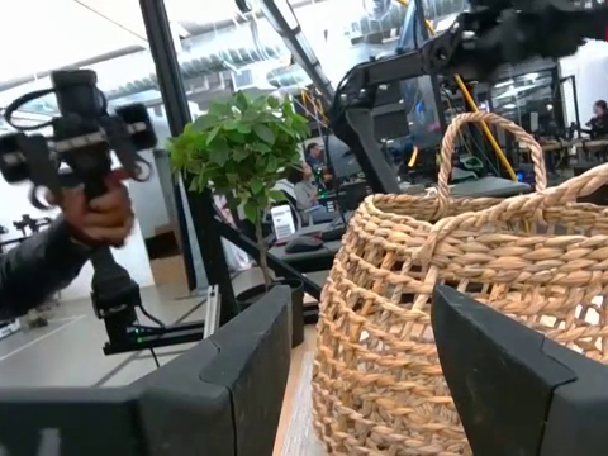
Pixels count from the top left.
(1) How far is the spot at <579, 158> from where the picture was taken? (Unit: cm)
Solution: 478.6 centimetres
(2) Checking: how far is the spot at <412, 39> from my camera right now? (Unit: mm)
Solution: 1101 millimetres
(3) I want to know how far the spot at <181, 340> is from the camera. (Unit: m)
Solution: 0.862 metres
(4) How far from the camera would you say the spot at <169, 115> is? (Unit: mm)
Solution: 771 millimetres
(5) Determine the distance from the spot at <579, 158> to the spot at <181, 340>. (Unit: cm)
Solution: 545.8 centimetres
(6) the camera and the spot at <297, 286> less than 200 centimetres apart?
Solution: yes
